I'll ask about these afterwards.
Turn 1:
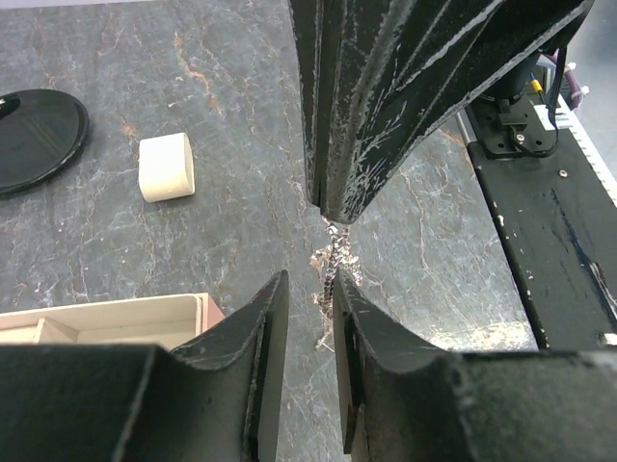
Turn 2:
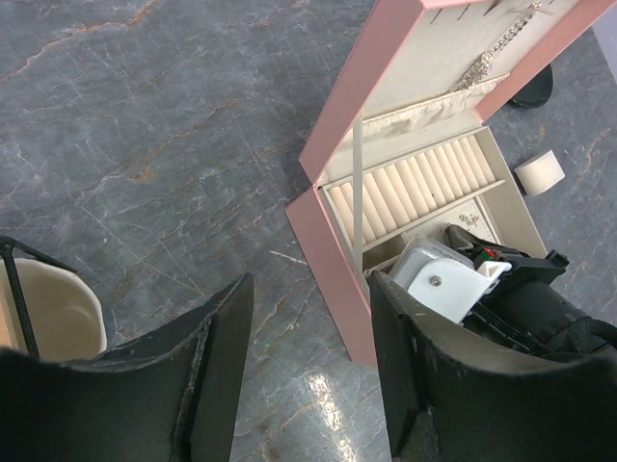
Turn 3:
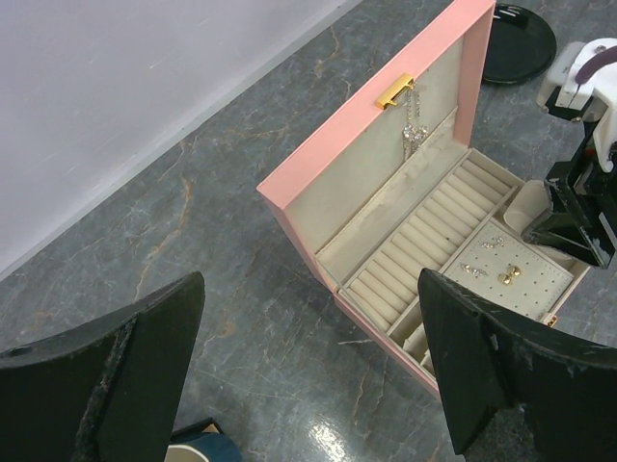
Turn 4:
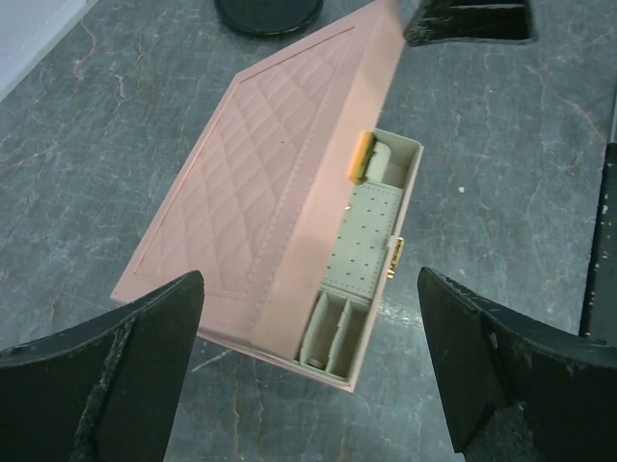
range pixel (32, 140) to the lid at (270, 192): 392 millimeters
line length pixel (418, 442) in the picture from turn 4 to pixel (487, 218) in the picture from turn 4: 240 millimeters
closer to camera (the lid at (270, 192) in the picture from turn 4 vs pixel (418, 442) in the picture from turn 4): the lid at (270, 192) in the picture from turn 4
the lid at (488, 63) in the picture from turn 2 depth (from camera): 303 millimeters
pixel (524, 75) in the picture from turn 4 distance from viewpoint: 499 millimeters
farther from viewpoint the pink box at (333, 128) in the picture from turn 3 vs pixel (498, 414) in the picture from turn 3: the pink box at (333, 128) in the picture from turn 3
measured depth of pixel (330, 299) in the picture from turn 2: 374 millimeters
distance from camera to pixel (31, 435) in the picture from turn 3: 61 millimeters
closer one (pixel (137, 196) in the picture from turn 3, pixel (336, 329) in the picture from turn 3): pixel (336, 329) in the picture from turn 3
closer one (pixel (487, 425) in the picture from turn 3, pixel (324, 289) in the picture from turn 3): pixel (487, 425) in the picture from turn 3
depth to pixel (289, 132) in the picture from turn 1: 416 millimeters
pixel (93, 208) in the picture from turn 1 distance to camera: 370 millimeters
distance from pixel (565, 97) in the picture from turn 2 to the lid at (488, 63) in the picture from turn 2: 442 millimeters
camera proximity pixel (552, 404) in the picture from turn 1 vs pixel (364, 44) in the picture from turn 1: pixel (552, 404) in the picture from turn 1
